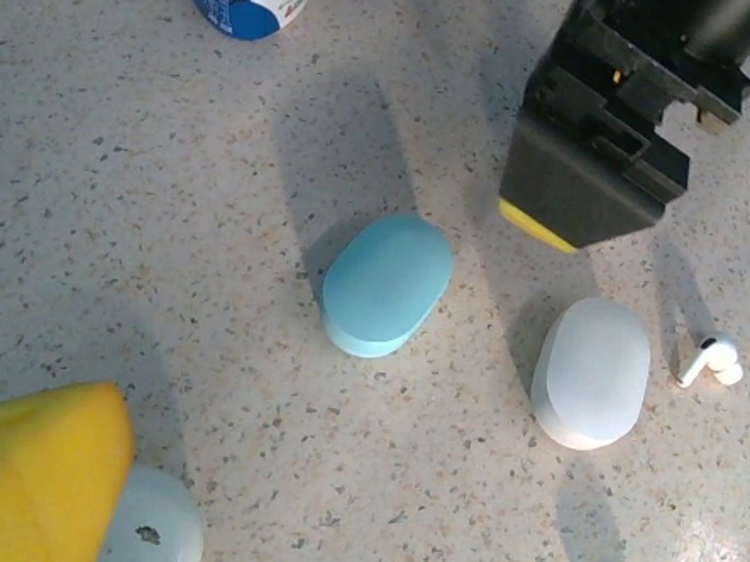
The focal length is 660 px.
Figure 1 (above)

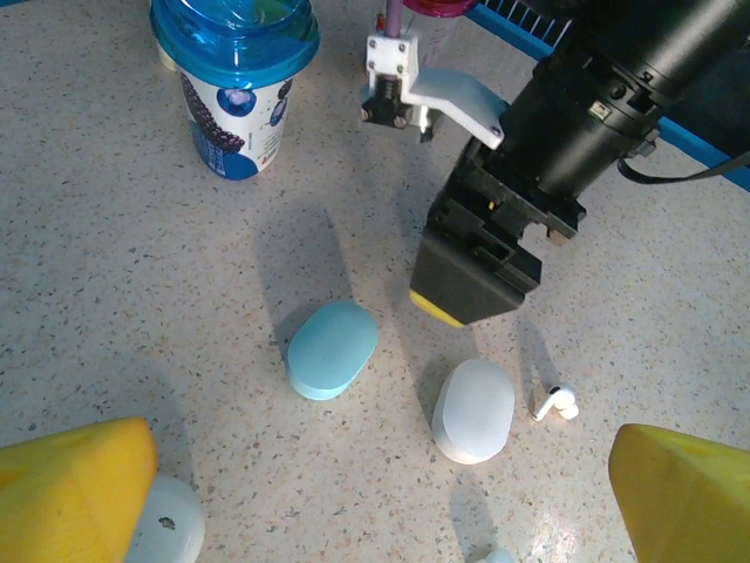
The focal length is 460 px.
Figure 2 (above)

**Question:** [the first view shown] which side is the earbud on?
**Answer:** Right

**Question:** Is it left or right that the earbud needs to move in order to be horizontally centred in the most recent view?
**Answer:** Left

